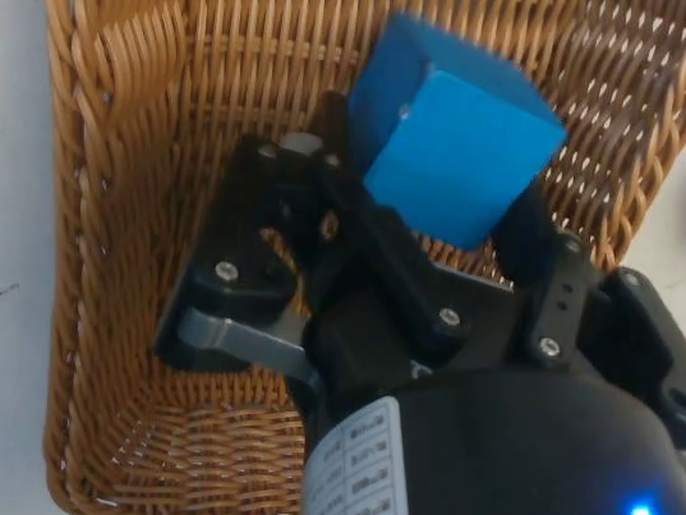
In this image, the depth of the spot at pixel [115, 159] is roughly 0.237 metres.
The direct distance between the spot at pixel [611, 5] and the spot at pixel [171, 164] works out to 0.157 metres.
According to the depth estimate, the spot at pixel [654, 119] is 0.244 metres from the camera.
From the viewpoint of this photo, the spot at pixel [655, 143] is 0.245 metres away.
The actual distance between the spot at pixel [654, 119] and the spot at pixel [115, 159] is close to 0.166 metres.
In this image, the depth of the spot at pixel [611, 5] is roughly 0.255 metres.
